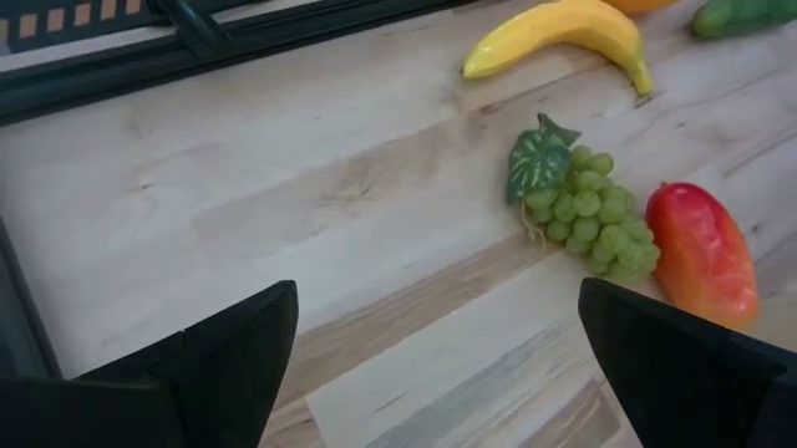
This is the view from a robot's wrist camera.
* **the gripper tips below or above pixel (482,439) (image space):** above
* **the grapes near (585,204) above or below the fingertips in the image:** above
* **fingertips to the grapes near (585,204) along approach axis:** 17.3 cm
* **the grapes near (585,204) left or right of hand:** right
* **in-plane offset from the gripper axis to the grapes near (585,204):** right by 11.7 cm, then down by 2.4 cm
